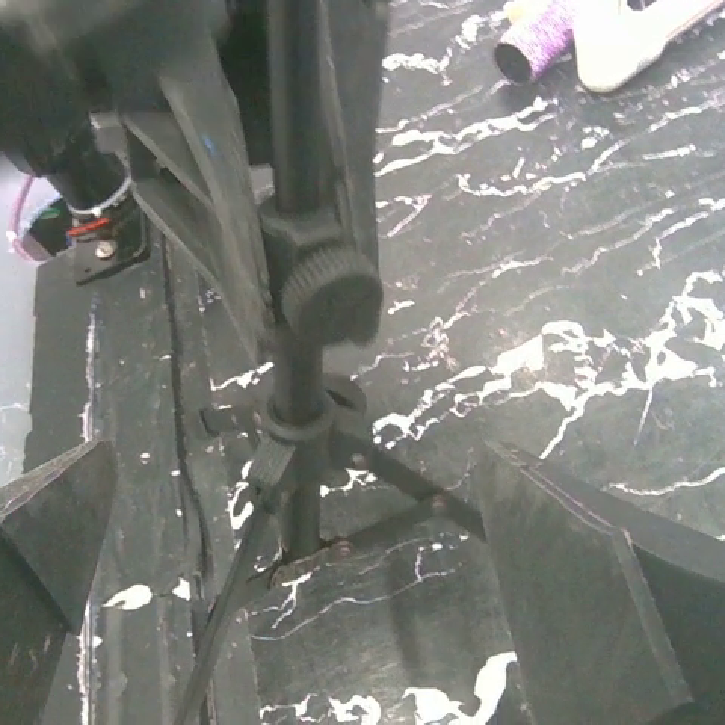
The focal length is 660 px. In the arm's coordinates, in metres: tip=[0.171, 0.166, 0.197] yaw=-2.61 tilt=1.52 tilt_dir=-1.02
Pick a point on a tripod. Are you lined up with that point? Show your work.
Tripod: at (304, 301)
Where the gripper would land if lowered straight down: (444, 648)
Offset right in the picture ≈ 0.012 m, ignoring height (the point only appears left of the landing spot because of the viewpoint)
Offset up in the picture ≈ 0.021 m
Picture right, in the arm's axes = (cos(yaw), sin(yaw)) = (cos(-2.61), sin(-2.61)) = (-0.862, -0.507)
Picture up, in the arm's axes = (-sin(yaw), cos(yaw)) = (0.507, -0.862)
Move = offset right × picture right + offset up × picture up = 0.012 × (-0.862, -0.507) + 0.021 × (0.507, -0.862) = (0.000, -0.024) m
Target = tip + move = (0.171, 0.166) + (0.000, -0.024) = (0.171, 0.142) m
Distance to move = √(0.000² + (-0.024)²) = 0.024 m
Lined up (within 0.02 m)? 0.024 ≥ 0.02, so no
